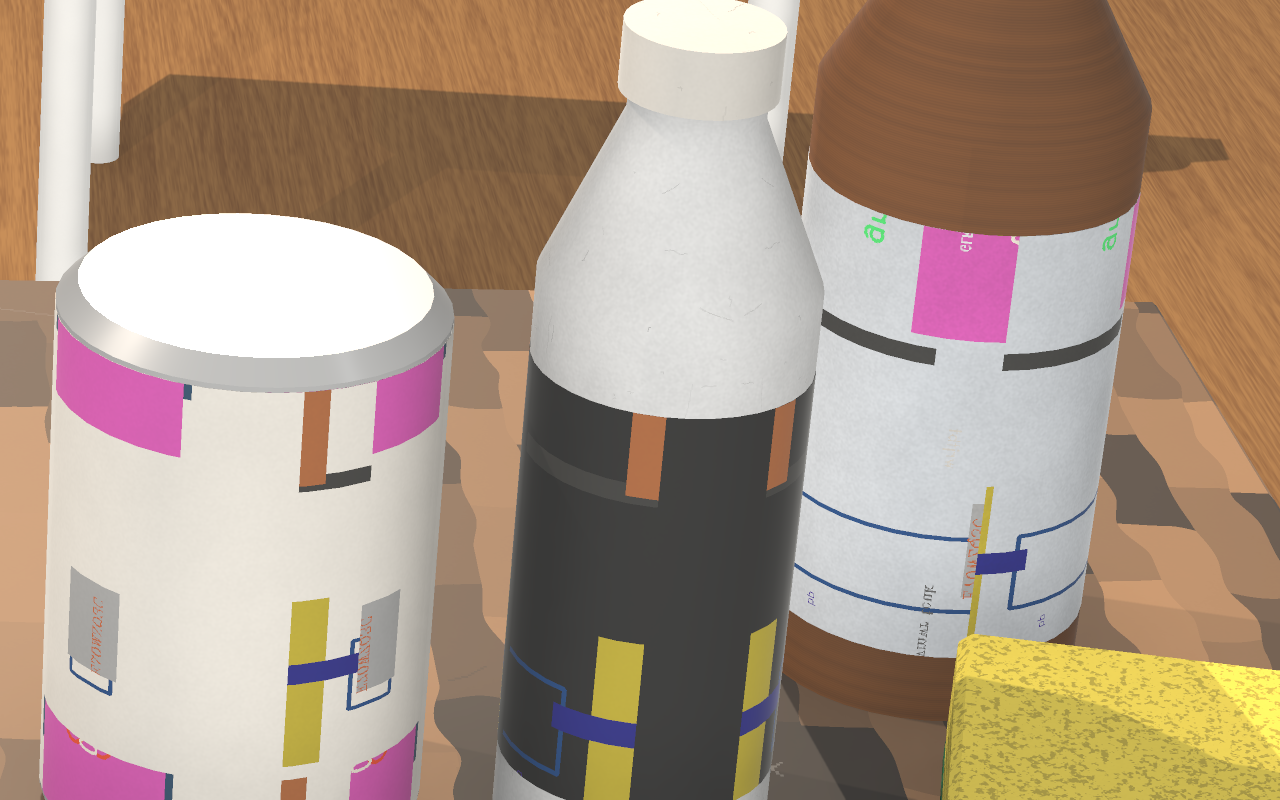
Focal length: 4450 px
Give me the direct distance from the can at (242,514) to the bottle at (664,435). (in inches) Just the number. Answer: 3.1
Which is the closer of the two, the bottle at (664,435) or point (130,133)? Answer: bottle at (664,435)
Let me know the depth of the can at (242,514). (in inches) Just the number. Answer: 31.7
